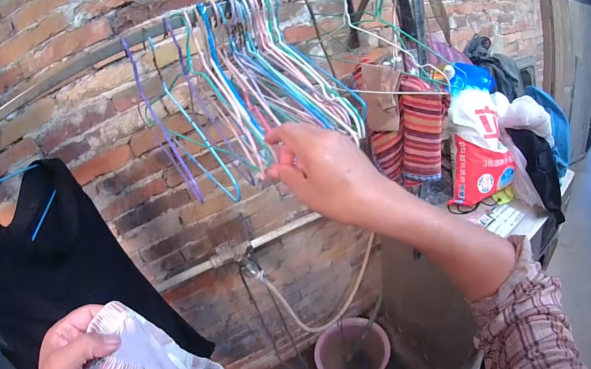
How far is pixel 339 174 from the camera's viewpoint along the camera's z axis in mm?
275

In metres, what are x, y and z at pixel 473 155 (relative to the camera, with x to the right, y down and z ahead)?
(0.516, -0.091, 0.807)

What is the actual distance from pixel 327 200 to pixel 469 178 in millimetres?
721

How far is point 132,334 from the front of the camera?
22.2 cm

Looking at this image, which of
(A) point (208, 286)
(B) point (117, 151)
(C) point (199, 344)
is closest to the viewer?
(B) point (117, 151)

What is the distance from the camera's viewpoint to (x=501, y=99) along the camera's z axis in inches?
35.22

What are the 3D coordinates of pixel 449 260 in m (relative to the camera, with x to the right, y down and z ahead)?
(0.154, 0.072, 0.279)

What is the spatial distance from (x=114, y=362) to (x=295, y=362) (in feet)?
4.521

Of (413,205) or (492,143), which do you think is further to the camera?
(492,143)

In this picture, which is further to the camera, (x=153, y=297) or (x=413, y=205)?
(x=153, y=297)

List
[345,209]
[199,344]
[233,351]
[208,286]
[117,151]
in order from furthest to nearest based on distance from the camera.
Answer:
1. [233,351]
2. [208,286]
3. [199,344]
4. [117,151]
5. [345,209]

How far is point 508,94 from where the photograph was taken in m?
1.151

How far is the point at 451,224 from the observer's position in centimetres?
28.3

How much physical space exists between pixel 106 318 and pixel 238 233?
73.0 cm

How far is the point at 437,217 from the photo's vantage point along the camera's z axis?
0.924ft

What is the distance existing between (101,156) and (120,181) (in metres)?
0.086

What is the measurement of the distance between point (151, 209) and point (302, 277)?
0.661 m

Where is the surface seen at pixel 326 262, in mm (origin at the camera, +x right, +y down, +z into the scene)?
(126, 310, 1240)

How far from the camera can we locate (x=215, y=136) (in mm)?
799

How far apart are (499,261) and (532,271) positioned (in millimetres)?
56

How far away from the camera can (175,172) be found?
0.813 meters

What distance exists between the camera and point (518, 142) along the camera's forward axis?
0.781m

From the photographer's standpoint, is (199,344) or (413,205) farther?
(199,344)
